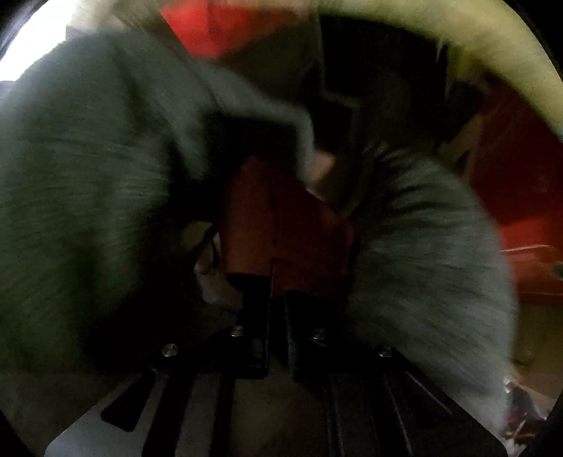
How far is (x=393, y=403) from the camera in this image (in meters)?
0.05
